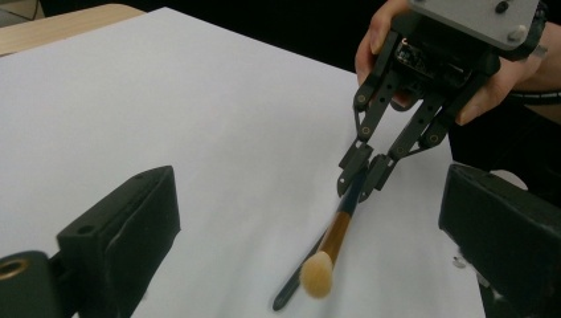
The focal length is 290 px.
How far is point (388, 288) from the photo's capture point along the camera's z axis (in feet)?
0.698

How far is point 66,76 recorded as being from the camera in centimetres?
30.0

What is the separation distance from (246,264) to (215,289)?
0.027m

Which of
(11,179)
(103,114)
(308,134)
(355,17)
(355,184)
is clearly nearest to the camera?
(355,184)

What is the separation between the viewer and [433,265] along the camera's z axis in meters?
0.238

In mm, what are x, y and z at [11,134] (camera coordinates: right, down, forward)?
(-217, -20, 230)

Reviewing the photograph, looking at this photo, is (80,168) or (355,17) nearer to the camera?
(80,168)

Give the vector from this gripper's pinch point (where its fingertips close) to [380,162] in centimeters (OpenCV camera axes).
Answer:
(5.7, -0.5, 7.7)

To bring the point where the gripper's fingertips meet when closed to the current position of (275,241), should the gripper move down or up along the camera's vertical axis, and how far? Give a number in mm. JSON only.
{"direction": "down", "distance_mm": 55}

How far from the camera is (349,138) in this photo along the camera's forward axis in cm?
34.3

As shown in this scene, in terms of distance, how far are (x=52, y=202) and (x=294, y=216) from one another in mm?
176

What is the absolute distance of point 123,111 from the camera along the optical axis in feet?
0.921

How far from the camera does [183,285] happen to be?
0.179 meters

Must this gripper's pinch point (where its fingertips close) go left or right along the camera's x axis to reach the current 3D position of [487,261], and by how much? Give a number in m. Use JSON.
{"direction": "right", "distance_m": 0.043}

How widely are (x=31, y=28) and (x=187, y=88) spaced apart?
260 mm

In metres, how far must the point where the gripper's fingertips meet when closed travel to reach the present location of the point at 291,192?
0.147

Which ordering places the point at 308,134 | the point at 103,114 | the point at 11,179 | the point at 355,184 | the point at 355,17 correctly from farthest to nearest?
the point at 355,17 → the point at 308,134 → the point at 103,114 → the point at 11,179 → the point at 355,184

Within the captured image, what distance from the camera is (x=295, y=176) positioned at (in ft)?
0.901

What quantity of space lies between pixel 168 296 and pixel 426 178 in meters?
0.283

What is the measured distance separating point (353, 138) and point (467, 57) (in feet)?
0.592

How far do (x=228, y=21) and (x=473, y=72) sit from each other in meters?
1.060

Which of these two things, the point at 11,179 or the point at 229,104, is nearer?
the point at 11,179

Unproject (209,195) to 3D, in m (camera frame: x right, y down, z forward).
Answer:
(-0.058, 0.030, 0.234)

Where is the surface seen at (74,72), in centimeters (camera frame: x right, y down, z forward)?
(-22.3, -9.4, 30.8)

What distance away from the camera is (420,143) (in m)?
0.191

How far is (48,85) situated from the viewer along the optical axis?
0.928 feet

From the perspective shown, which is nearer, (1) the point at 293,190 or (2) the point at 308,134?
(1) the point at 293,190
